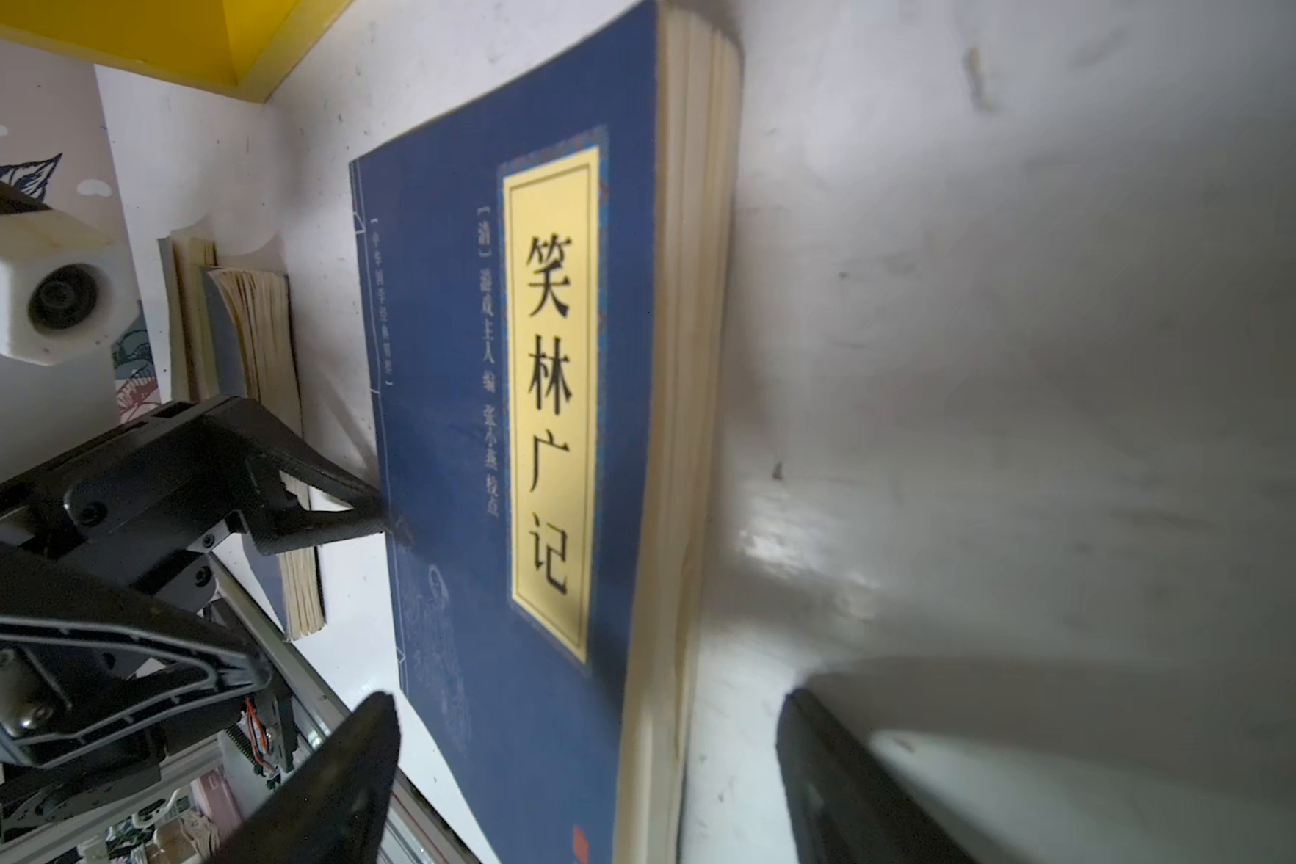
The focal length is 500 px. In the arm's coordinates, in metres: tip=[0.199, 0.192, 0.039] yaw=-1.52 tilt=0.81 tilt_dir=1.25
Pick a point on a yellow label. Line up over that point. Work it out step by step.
Yellow label: pixel (554, 426)
Where the gripper would land: (611, 693)
Offset right in the image: about -0.016 m
Offset up in the image: about 0.049 m
Image right, in the arm's axes = (cos(yaw), sin(yaw)) = (cos(-1.52), sin(-1.52)) = (0.051, -0.999)
Image up, in the arm's axes = (-sin(yaw), cos(yaw)) = (0.999, 0.051)
Move = offset right * image right + offset up * image up = -0.016 * (0.051, -0.999) + 0.049 * (0.999, 0.051) = (0.048, 0.018) m
Goal = tip + move = (0.199, 0.192) + (0.048, 0.018) = (0.247, 0.210) m
Length of the move = sqrt(0.048^2 + 0.018^2) = 0.051 m
Already lined up (within 0.02 m)? 0.051 >= 0.02, so no
